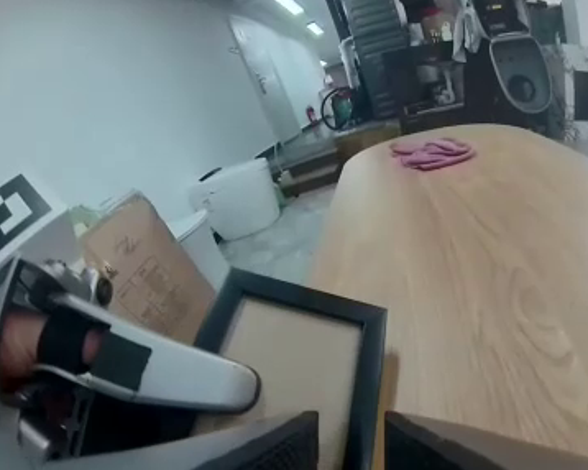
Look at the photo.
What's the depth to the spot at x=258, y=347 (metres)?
0.130m.
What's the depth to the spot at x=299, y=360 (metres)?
0.126m.
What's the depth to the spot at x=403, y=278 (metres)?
0.216m.
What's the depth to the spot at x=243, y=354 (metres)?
0.127m.
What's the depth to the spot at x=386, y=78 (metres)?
2.136m.
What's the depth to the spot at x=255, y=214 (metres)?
1.834m.
